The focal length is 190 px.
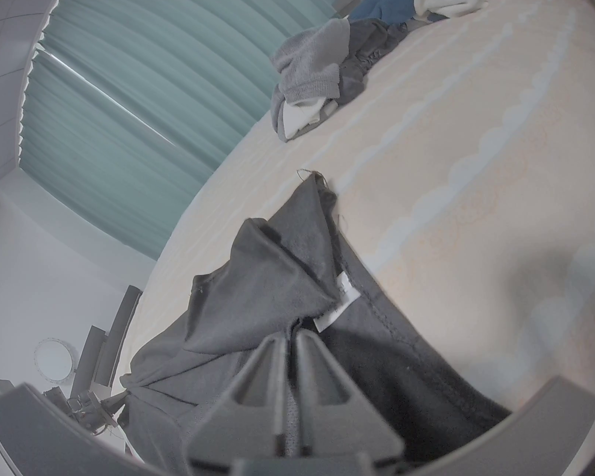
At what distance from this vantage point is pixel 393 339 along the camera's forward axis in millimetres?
75

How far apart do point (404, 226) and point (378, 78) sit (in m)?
0.258

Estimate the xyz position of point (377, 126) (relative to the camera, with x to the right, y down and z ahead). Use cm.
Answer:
(7.7, -10.5, 16.0)

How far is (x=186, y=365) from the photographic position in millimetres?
161

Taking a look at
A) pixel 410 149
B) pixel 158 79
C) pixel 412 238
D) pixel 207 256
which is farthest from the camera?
pixel 158 79

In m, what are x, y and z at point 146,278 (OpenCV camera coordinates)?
(-1.957, 0.540, 2.042)

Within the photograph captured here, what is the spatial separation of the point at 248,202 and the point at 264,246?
179mm

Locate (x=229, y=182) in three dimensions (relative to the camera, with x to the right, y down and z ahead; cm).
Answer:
(-19.7, -16.2, 52.8)

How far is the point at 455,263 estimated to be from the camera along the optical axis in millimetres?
70

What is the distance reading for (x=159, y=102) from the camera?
42.25 inches

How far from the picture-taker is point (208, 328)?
156 millimetres

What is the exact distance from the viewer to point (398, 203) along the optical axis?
107mm

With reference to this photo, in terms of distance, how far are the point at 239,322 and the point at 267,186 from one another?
203 mm

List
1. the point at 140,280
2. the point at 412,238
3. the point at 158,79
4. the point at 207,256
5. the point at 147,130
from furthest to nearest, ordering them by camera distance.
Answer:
1. the point at 140,280
2. the point at 147,130
3. the point at 158,79
4. the point at 207,256
5. the point at 412,238

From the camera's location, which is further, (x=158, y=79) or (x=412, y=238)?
(x=158, y=79)

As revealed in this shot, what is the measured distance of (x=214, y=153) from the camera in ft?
4.836

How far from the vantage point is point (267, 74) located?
111.7 cm

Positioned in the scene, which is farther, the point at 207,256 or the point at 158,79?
the point at 158,79

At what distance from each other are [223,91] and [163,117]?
543 millimetres

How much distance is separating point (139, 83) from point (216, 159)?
915 millimetres

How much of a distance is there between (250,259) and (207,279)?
97 millimetres

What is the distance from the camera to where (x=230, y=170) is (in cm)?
64.9

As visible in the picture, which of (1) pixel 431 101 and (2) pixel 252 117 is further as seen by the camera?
(2) pixel 252 117
